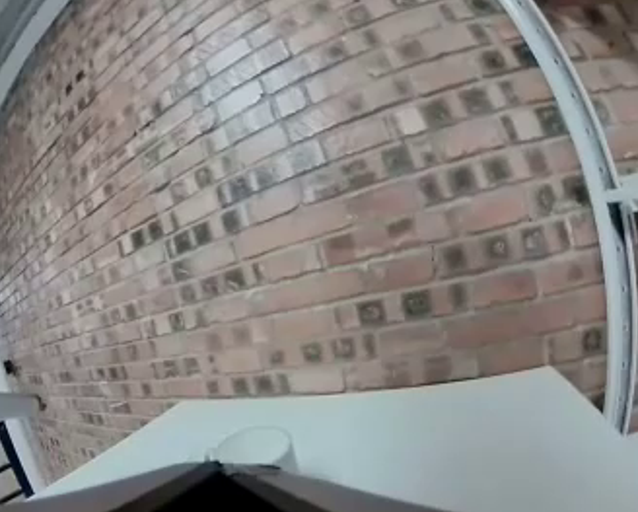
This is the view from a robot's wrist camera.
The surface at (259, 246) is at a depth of 0.595 m.
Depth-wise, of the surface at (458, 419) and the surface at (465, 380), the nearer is the surface at (458, 419).
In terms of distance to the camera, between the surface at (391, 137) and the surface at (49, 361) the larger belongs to the surface at (49, 361).
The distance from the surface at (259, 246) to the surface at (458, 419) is 0.458 m.
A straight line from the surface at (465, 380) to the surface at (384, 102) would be 0.505 m long.
